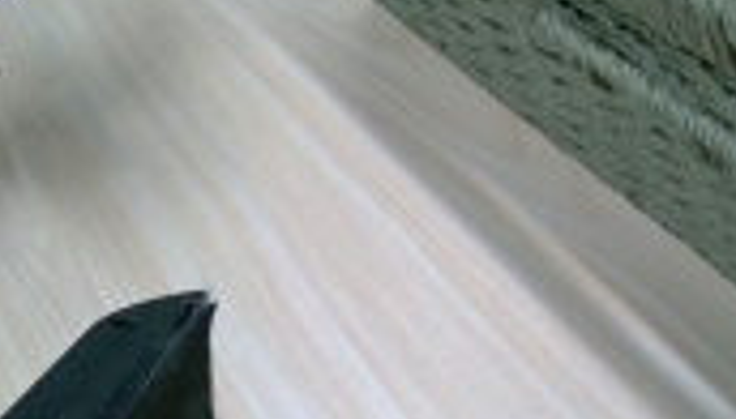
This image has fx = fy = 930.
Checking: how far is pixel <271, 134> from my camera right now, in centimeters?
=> That's 39.7 cm.
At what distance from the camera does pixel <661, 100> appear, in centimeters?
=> Depth: 22.4 cm.
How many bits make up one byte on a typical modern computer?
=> Eight bits
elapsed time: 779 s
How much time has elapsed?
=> 779 s
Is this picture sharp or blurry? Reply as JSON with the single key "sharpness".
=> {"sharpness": "blurry"}
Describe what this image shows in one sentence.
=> A dark gripper tip at the lower left is over a pale surface with wood grain, with a grey-green textured material past its edge at the upper right.
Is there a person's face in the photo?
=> No, there isn't.
